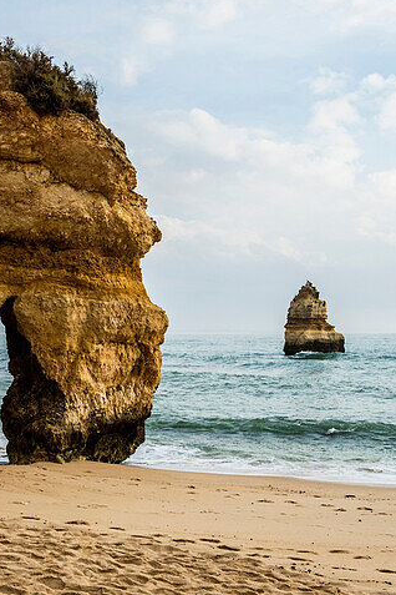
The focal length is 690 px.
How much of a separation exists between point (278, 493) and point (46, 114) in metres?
7.28

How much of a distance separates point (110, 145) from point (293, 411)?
47.1 ft

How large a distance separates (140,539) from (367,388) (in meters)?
27.5

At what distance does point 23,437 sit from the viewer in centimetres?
1185

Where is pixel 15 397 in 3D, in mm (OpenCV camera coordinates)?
(-3323, 1806, 12163)

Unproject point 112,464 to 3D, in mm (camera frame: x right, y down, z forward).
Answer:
(-1573, 3026, 12349)

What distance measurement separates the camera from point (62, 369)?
11.7 m

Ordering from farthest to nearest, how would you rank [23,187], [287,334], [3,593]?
1. [287,334]
2. [23,187]
3. [3,593]

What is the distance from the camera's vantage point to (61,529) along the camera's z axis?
24.5 ft

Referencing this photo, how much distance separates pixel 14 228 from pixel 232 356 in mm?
58699

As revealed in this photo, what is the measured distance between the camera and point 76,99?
1204 cm

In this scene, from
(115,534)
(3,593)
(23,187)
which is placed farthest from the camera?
(23,187)

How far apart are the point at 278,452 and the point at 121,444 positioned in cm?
467

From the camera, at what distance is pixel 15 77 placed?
38.1 ft

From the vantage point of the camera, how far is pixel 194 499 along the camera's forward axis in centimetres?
996

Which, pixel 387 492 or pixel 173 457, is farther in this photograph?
pixel 173 457

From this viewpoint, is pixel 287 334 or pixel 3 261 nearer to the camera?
pixel 3 261

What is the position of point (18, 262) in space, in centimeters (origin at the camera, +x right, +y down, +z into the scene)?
(-312, -60, 1161)

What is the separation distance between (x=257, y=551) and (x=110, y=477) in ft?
14.5

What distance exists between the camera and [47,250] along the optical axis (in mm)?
11817

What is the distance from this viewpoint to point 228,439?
59.7 feet

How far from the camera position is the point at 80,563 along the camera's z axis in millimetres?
6239

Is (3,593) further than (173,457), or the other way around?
(173,457)
